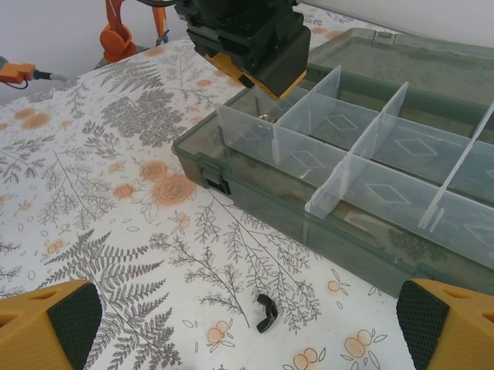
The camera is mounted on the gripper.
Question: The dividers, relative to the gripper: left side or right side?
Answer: Right.

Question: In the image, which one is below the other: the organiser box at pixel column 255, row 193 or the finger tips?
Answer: The finger tips.

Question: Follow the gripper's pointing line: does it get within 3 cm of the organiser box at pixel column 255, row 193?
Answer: No

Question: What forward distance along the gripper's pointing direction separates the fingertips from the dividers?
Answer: 15.9 cm forward.

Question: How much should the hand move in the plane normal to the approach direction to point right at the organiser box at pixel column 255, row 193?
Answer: 0.5 cm right, 4.2 cm down.

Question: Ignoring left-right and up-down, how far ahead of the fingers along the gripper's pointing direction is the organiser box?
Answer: About 14.6 cm.

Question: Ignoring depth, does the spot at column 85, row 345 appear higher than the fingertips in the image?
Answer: No.

